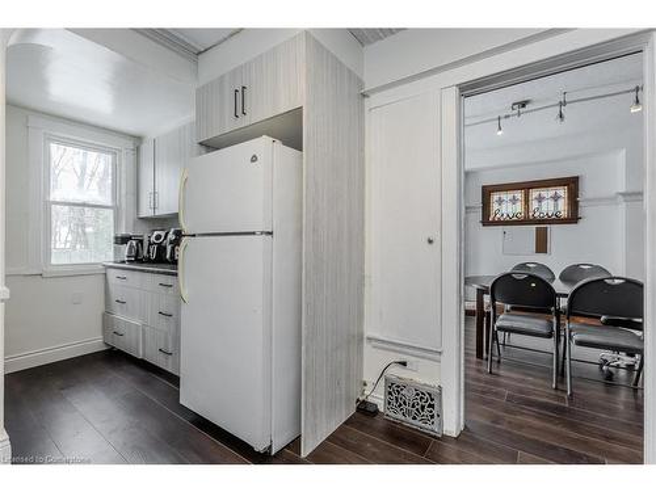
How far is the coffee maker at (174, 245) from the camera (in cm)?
299.8
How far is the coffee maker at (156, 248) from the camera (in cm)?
313.5
